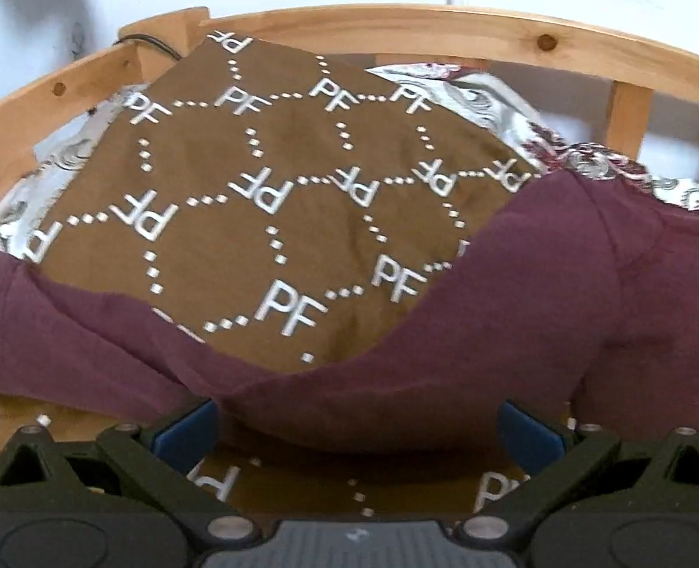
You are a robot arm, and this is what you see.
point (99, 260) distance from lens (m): 0.206
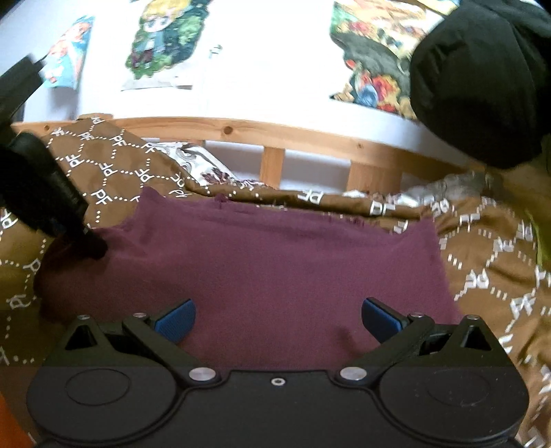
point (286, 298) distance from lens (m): 0.226
